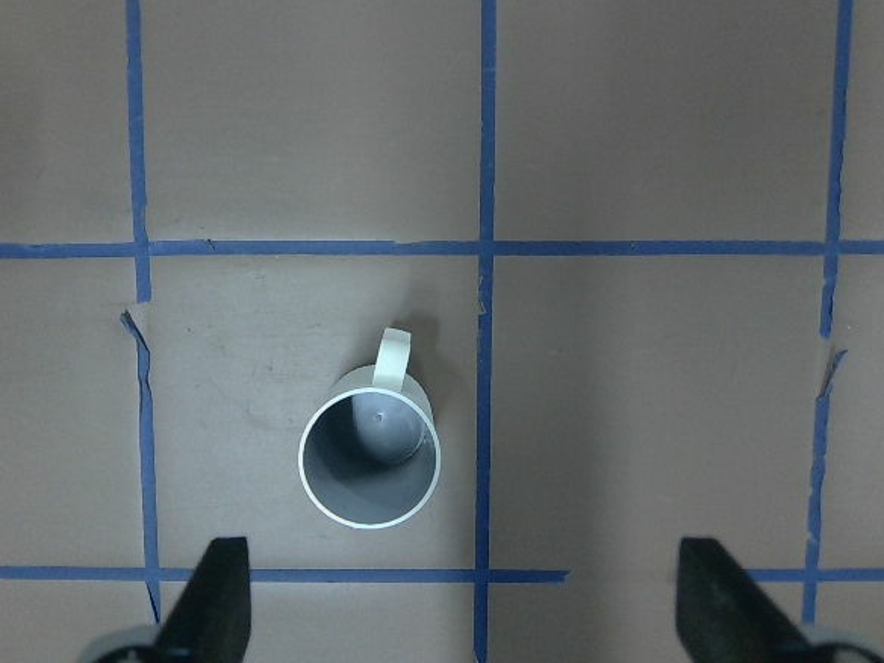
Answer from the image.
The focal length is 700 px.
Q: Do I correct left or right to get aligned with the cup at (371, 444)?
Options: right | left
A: left
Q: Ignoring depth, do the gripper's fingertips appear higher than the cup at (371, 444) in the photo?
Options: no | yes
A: no
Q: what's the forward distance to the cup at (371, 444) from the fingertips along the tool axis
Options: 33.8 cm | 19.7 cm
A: 33.8 cm
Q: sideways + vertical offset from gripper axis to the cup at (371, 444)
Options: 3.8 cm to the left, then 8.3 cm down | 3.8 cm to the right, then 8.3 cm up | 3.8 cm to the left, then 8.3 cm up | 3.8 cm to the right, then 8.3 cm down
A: 3.8 cm to the left, then 8.3 cm down
